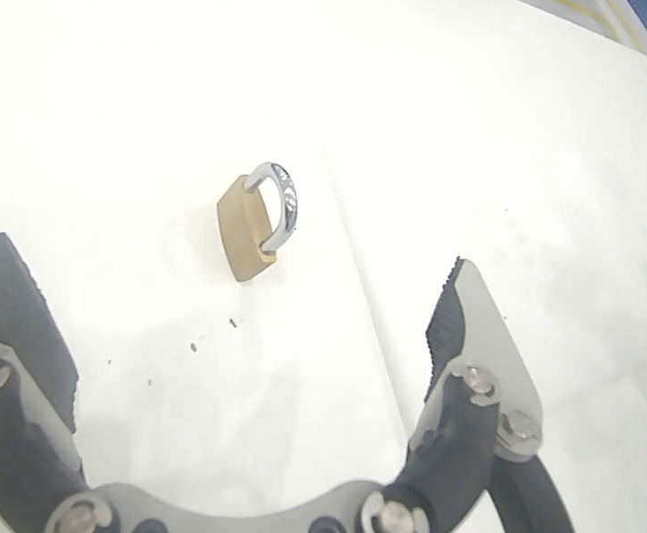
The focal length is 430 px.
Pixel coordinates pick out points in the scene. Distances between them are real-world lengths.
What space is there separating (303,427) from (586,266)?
0.994ft

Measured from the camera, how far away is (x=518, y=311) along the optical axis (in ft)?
1.050

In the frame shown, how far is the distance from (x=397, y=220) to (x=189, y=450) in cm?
18.2

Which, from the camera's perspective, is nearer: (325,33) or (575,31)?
(325,33)

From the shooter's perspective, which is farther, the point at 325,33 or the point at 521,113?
the point at 521,113

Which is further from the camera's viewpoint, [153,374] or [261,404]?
[261,404]

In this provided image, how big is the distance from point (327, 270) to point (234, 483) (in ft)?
0.379

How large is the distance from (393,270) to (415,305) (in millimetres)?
24

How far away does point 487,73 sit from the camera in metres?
0.413

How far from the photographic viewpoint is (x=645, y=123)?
59.7cm

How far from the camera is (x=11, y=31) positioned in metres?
0.184

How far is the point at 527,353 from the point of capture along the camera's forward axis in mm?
311

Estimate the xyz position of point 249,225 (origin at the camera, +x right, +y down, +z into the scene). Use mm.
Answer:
(-33, -19, 192)

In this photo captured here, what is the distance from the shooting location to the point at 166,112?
21.8 cm

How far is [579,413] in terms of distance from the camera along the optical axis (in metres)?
0.326

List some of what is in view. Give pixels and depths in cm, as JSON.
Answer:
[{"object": "lock", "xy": [244, 224], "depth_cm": 19.5}]

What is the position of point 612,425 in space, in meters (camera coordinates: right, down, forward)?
(0.210, 0.116, 0.344)

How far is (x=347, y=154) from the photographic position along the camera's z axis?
0.917ft
